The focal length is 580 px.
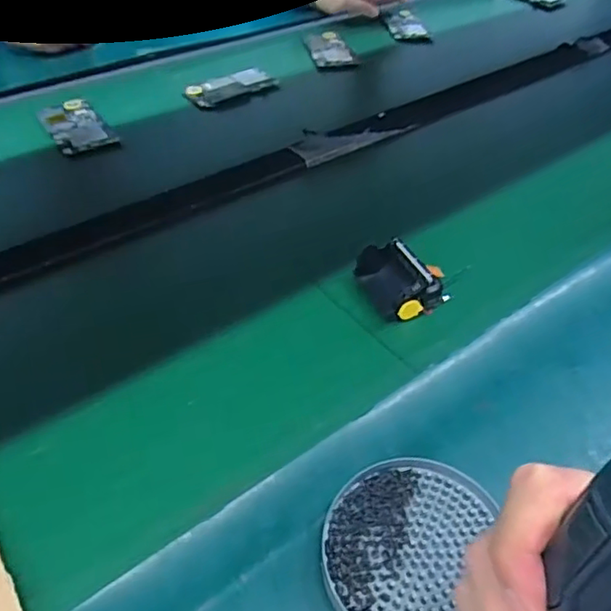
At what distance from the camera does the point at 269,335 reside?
1.645 feet

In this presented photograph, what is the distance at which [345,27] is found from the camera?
97.7 centimetres

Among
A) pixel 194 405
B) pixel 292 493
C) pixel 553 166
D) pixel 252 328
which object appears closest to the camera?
pixel 292 493

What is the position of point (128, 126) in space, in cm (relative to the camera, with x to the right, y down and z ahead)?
(-22.1, -22.5, 73.3)

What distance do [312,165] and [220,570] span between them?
0.471 meters

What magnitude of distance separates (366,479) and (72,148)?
0.525 meters

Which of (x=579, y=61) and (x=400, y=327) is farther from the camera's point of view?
(x=579, y=61)

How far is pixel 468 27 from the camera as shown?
104.7 cm

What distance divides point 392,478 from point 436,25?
92.2 centimetres

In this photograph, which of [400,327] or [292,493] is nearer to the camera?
[292,493]

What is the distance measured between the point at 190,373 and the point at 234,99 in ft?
1.520

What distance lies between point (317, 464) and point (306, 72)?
2.063ft

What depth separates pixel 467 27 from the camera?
41.18 inches

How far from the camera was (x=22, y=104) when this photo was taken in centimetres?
74.2

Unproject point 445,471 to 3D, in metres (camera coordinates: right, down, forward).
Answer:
(0.092, 0.108, 0.372)

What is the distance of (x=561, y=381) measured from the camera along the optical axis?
0.446 metres

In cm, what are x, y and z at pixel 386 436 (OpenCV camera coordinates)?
(5.8, 9.4, 40.6)

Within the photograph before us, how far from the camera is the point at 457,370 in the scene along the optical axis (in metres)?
0.447

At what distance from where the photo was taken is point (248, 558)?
0.346 metres

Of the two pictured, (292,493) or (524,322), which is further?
(524,322)

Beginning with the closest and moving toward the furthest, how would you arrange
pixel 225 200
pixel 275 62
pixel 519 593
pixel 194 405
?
pixel 519 593 → pixel 194 405 → pixel 225 200 → pixel 275 62

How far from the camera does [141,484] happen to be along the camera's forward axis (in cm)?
41.6

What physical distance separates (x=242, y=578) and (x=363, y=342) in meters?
0.214
